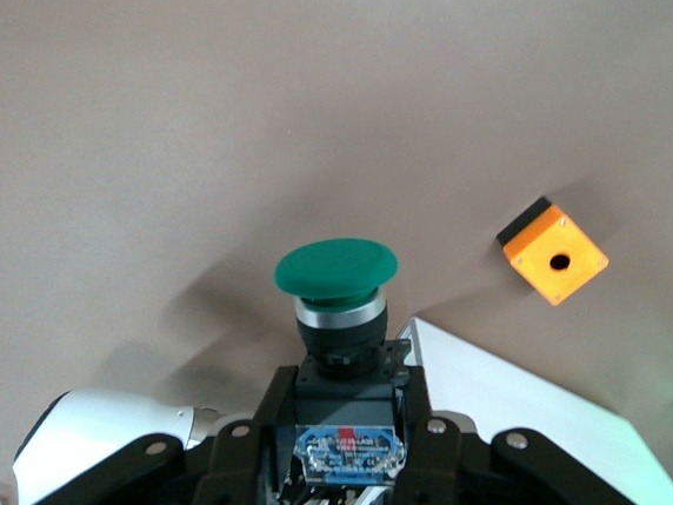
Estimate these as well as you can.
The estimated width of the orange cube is 97 mm.
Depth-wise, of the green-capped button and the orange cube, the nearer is the green-capped button.
